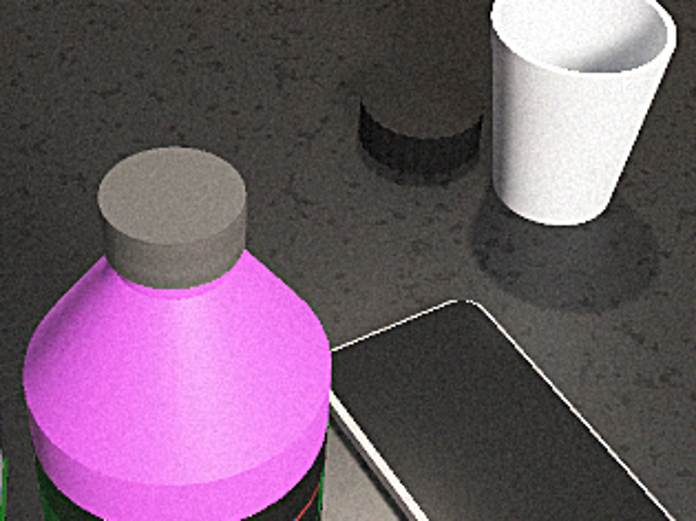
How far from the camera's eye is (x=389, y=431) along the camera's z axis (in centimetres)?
45.5

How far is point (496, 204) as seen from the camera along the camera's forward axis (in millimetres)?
549

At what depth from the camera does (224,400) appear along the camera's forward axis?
0.987 ft

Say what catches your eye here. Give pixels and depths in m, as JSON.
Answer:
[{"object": "cap", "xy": [420, 118], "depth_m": 0.555}, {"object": "bottle", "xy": [180, 458], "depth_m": 0.301}, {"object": "cup", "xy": [571, 113], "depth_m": 0.495}]

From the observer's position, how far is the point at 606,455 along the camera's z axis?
453 millimetres

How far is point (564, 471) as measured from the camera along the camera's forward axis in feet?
1.468

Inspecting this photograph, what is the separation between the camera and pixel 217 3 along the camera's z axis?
2.092 feet

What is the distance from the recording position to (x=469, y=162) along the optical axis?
0.567 m

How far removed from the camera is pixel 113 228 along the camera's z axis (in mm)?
283
